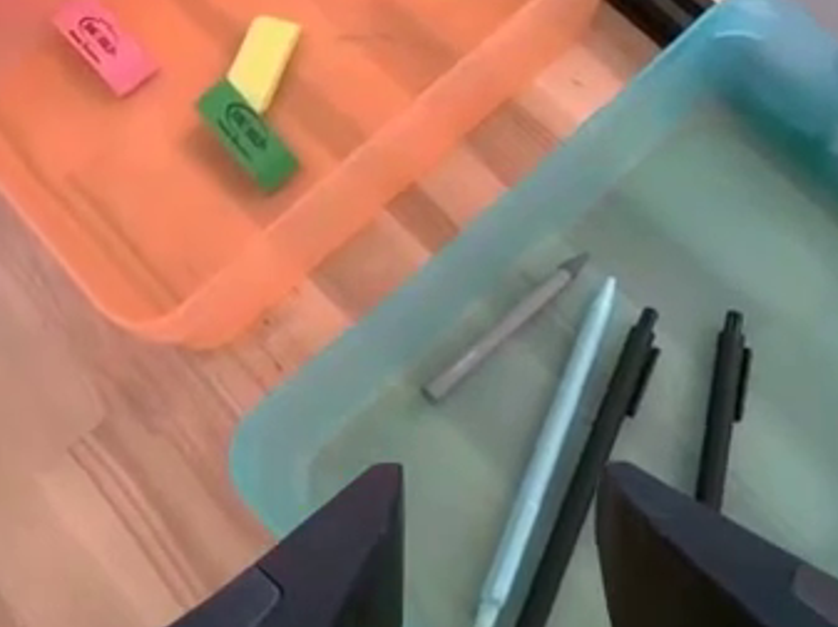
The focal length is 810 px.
When the light blue pen at pixel (535, 486) is moved to the green eraser at pixel (249, 133), does it go right or left in the photo?
[a] right [b] left
Answer: b
To reach the pink eraser at pixel (103, 46), does the grey pen at pixel (496, 334) need to go left or right, judging by the image?
[a] right [b] left
Answer: b
When the pink eraser at pixel (103, 46) is moved to the yellow eraser at pixel (262, 60), does it go right or left in the photo?
[a] left [b] right
Answer: b
In image coordinates, must the yellow eraser at pixel (262, 60) move up or down to reach the light blue pen at pixel (535, 486)?
[a] up [b] down
Answer: b
Relative to where the grey pen at pixel (496, 334) is in the frame, is the green eraser at pixel (249, 133) up or down?
[a] up [b] down
Answer: a
As seen in the frame, should the grey pen at pixel (496, 334) be carried up or down to reach the pink eraser at pixel (103, 46)?
[a] down [b] up
Answer: b
